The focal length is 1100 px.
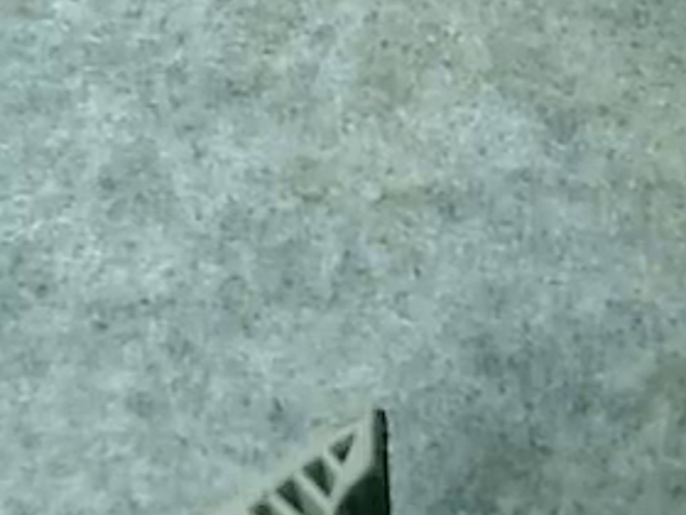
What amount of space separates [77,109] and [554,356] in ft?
0.263

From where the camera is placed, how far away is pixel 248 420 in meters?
0.159

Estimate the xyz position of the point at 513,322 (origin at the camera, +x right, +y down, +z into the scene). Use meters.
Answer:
(0.025, 0.009, 0.159)

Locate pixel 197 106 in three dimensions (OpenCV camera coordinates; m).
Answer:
(-0.022, -0.023, 0.172)

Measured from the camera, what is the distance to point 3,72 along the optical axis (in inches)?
6.90

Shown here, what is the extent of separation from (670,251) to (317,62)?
61 millimetres

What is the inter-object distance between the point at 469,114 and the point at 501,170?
10mm

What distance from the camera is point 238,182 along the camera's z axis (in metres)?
0.168

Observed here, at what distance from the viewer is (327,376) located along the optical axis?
160 millimetres

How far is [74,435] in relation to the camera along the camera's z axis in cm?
16.1

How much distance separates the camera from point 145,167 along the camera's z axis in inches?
6.69

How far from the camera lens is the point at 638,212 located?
161mm

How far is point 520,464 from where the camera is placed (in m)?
0.154

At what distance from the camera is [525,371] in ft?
0.516

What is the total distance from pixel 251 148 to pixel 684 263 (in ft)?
0.220

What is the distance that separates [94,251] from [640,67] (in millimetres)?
86

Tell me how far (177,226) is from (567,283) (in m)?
0.058

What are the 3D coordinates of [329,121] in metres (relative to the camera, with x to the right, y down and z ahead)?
(-0.002, -0.021, 0.169)
